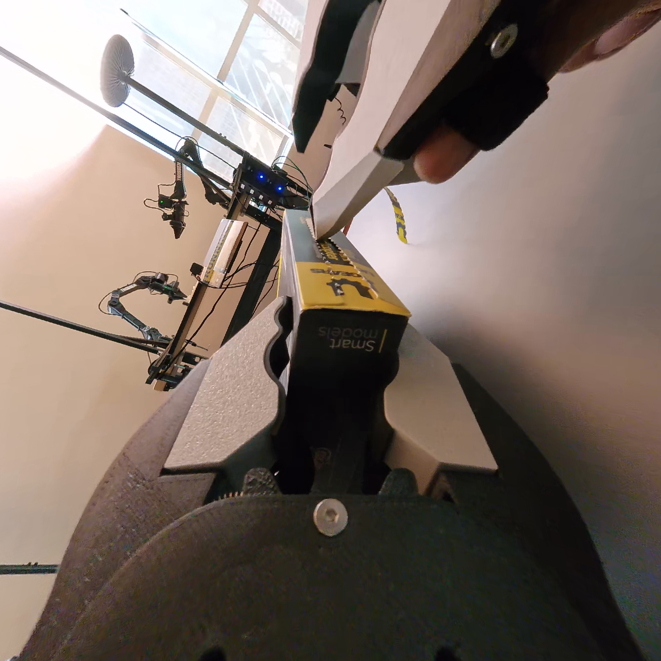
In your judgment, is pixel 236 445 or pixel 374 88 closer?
pixel 236 445

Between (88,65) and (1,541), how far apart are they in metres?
3.426

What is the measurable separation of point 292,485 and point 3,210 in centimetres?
286.1

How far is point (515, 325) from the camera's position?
5.20 inches

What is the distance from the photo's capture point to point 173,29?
2.147m

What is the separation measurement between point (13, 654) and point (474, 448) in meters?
3.944

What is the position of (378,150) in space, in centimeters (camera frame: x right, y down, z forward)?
(1.6, -6.1, 9.4)

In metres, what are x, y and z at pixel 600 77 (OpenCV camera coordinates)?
(0.137, -0.128, 0.140)

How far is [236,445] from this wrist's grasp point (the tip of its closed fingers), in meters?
0.099

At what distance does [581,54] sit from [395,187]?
0.687ft

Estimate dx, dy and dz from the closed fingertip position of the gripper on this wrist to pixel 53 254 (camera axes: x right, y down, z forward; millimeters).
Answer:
(-1937, -516, 1784)

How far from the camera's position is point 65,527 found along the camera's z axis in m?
2.137

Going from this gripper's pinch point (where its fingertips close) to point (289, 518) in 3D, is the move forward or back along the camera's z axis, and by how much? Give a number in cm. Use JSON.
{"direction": "back", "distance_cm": 10.2}

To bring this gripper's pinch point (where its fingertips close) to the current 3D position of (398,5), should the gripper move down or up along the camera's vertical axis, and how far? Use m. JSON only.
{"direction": "up", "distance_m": 0.074}

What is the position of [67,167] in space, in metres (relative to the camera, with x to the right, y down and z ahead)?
(-1.822, -1.131, 1.920)

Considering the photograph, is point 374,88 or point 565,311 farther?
point 565,311

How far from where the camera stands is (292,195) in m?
1.435

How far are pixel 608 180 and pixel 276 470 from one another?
0.585ft

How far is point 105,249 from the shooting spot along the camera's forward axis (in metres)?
2.046

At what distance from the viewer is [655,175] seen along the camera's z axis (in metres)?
0.106

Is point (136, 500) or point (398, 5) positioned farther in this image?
point (398, 5)

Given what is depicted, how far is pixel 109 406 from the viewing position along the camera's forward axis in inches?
85.31

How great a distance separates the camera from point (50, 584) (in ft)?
6.967

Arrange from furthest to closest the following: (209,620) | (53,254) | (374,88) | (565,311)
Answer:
(53,254) > (565,311) > (374,88) > (209,620)

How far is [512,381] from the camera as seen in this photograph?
0.124 m

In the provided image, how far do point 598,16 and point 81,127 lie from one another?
2.905m

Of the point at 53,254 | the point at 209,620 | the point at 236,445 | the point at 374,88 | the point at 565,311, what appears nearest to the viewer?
the point at 209,620
